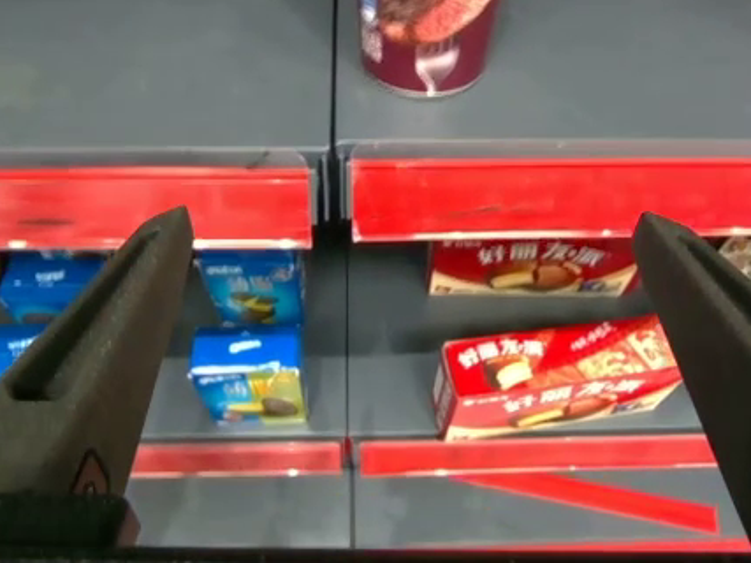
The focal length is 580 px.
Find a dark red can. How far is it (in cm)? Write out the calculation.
Pixel: (428, 9)
Endpoints: (359, 13), (495, 13)
Apparent size = 495 − 359 = 136 px
Real size ≈ 6.8 cm
Depth = focal length × real size ÷ apparent size = 580 × 6.8 ÷ 136 = 29.0 cm
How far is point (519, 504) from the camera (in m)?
0.90
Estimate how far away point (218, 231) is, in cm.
29.4
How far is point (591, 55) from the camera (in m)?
0.34
